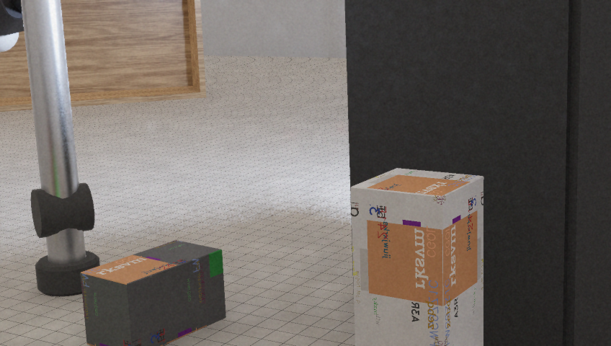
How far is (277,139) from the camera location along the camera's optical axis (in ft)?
6.647

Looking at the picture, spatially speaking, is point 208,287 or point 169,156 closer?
point 208,287

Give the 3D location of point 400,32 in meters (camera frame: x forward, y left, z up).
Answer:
(0.900, -0.090, 0.132)

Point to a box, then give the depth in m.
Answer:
[153,295], 0.915 m

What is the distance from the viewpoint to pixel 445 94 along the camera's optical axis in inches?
33.50

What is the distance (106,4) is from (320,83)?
685 millimetres

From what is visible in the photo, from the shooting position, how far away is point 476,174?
827 mm

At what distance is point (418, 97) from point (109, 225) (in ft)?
2.132

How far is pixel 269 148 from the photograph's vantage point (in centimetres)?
192.5

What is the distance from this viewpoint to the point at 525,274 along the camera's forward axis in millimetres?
787

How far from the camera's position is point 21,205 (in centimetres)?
152.8

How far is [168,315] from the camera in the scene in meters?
0.933

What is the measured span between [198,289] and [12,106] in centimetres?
182.0

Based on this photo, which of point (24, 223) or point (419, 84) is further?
point (24, 223)

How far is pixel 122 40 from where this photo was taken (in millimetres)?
2822

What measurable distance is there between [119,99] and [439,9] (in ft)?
6.395

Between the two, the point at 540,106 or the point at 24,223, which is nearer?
the point at 540,106

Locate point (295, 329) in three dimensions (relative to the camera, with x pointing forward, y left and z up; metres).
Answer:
(0.962, 0.011, -0.157)
